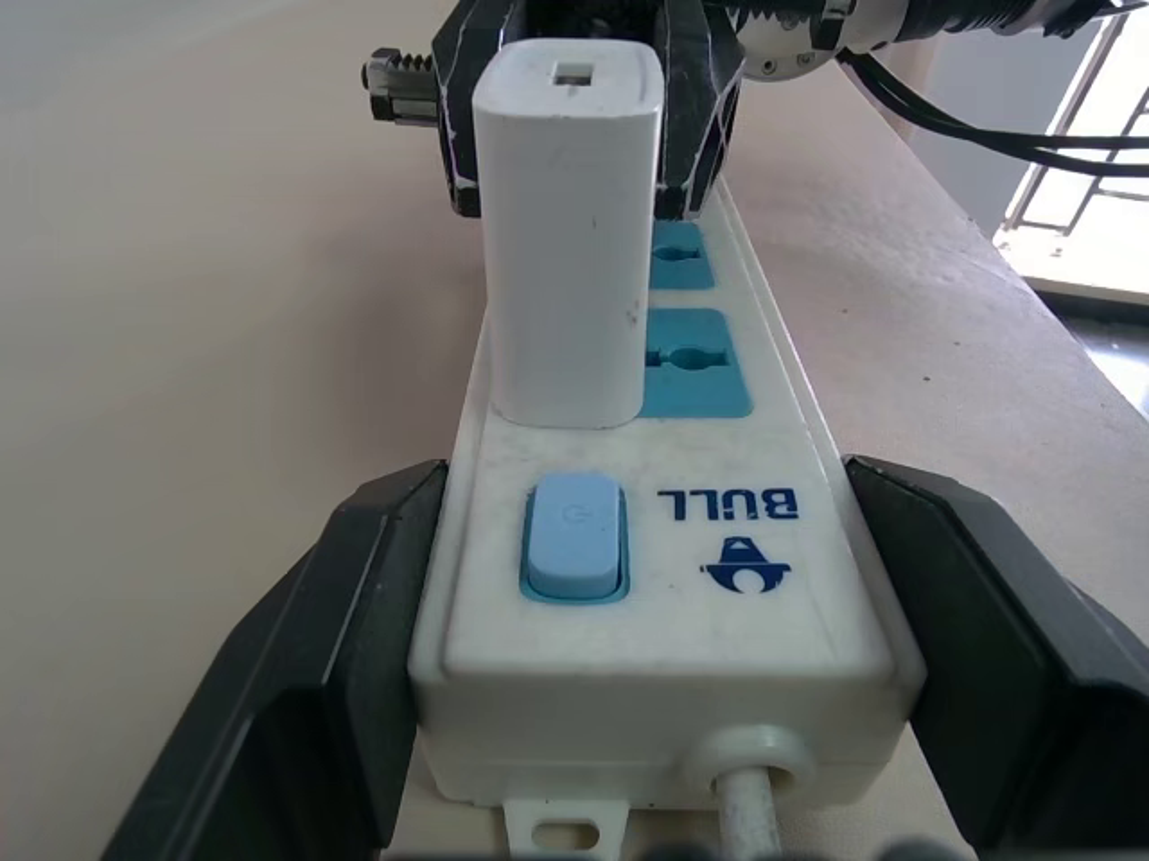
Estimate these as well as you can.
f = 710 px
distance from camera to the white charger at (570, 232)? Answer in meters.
That's 0.087 meters.

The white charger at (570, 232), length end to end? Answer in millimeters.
Roughly 54 millimeters at its longest.

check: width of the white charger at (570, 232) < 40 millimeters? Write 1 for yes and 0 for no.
1

